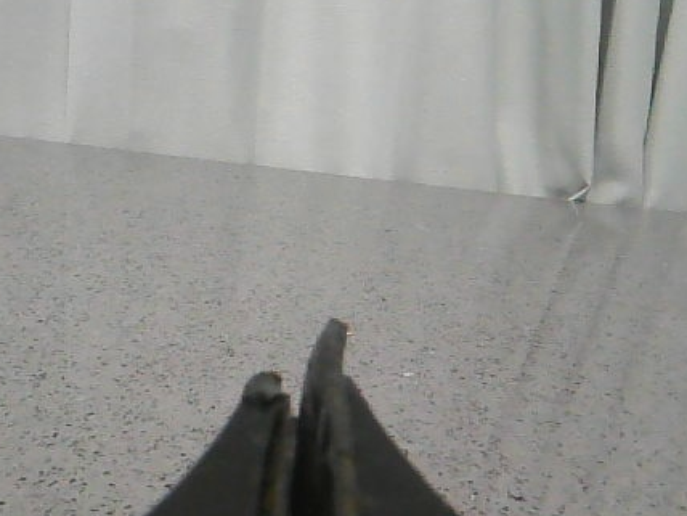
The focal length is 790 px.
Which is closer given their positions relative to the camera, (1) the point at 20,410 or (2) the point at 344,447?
(2) the point at 344,447

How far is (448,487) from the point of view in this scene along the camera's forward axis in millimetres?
300

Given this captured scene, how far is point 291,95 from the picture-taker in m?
0.764

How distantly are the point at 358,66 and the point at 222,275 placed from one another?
0.348 metres

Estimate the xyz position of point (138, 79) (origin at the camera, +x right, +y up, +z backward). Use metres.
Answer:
(-0.196, 0.171, -0.746)

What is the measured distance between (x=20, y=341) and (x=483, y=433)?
0.216 meters

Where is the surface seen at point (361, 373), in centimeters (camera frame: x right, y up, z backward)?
(0.9, -5.6, -37.9)

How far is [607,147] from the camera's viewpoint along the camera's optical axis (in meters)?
0.794

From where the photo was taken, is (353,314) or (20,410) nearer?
(20,410)

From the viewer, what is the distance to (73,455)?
0.937 feet

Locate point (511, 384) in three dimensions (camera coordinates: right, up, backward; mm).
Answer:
(82, -62, -390)

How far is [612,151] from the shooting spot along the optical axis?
79.6 cm

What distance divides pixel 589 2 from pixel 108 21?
445 mm

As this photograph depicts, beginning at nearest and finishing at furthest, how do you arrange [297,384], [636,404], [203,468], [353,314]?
1. [203,468]
2. [297,384]
3. [636,404]
4. [353,314]

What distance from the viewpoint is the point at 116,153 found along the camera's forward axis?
760 millimetres

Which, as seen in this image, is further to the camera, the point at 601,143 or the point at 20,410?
the point at 601,143

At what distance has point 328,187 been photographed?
2.416 ft

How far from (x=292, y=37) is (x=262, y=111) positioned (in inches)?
3.00

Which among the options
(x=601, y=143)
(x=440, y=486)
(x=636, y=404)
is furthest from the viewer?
(x=601, y=143)

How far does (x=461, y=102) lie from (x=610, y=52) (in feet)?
0.477

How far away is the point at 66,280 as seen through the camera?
1.450 ft

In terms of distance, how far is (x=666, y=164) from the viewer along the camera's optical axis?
0.808m

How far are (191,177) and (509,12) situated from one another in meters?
0.333
